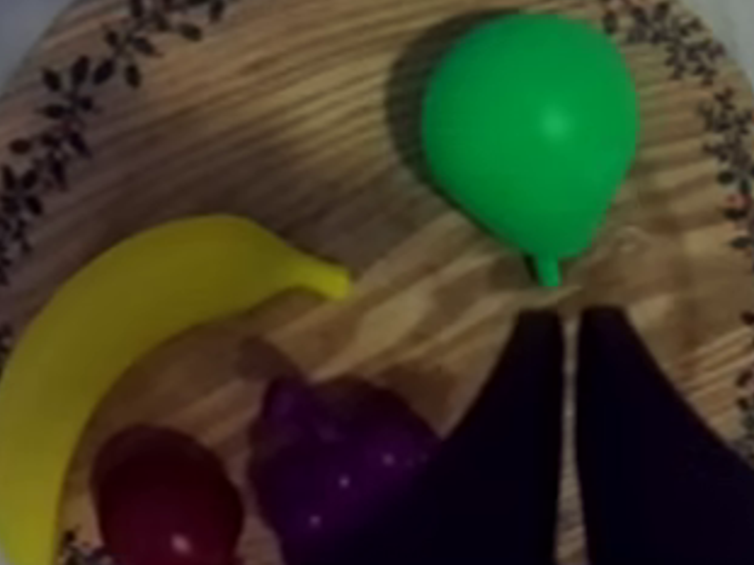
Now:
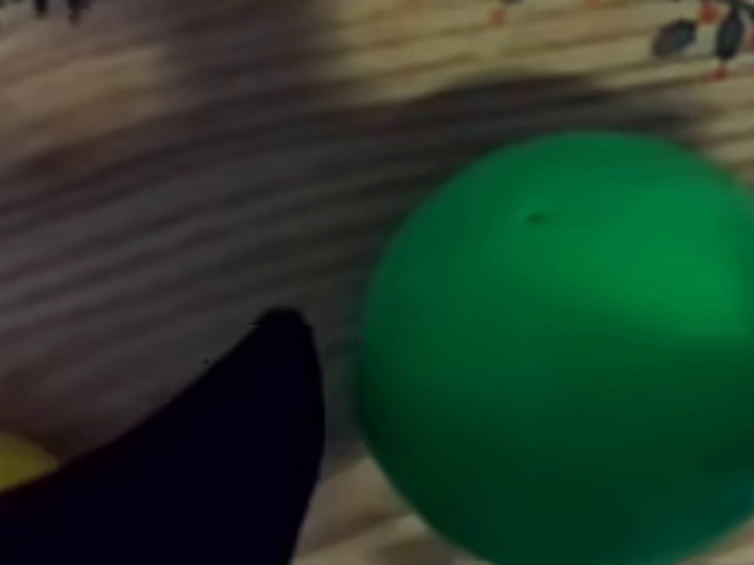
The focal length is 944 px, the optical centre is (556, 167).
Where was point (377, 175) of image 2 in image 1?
[421, 62]
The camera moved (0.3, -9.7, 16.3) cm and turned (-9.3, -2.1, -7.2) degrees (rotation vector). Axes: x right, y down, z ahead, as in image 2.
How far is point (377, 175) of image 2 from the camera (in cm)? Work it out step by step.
Match in image 1: (421, 62)
Lens distortion: small
With the camera's turn undone = (421, 62) rotated by (9.3, 2.1, 7.2) degrees = (477, -111)
Disparity in y = -111 − 175 = -286 px
Pixels from centre = -111 − 167 = -278 px
Depth = (focal length × move down − pixels from centre × move ahead) / disparity = (944 × (-9.7) − (-278) × 16.3) / (-286) = (-9156.8 − (-4531.4)) / (-286) = -4625.4 / (-286) = 16.2 cm
